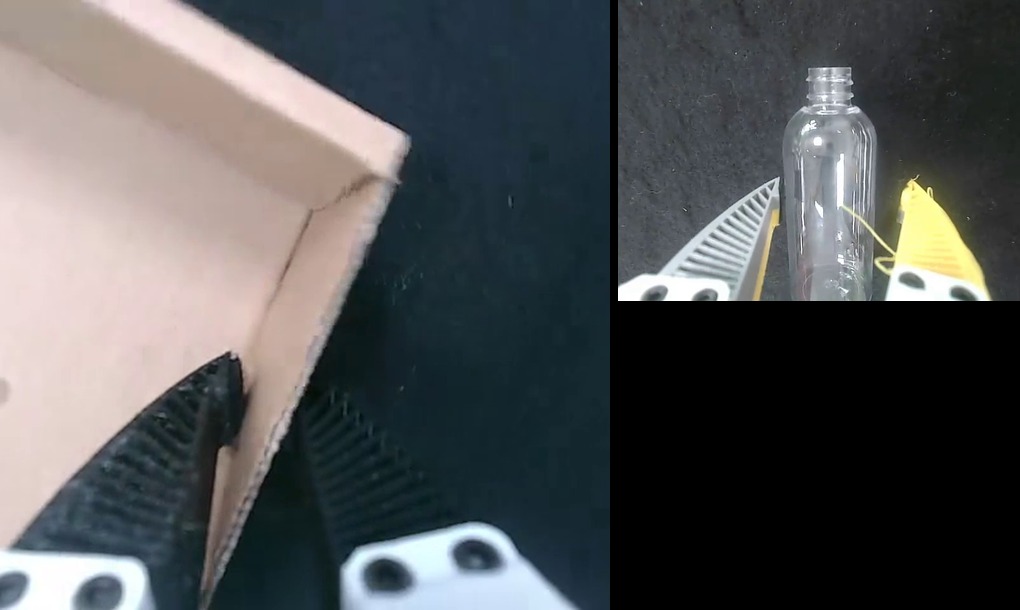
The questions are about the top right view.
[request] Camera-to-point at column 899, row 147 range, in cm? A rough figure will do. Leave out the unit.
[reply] 15
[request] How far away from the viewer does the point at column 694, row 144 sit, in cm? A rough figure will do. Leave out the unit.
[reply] 16
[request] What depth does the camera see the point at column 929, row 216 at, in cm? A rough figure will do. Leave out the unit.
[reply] 11
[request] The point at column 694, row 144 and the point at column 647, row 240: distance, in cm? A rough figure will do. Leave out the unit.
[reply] 8
